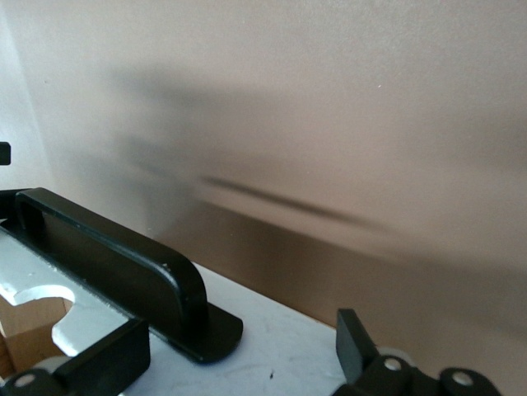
**You're trying to reach the black handle near (151, 280). Move left or right?**
left

**Quick check: fingertips to the black handle near (151, 280), along the approach axis, how far, in millimetres? Number only.**
17

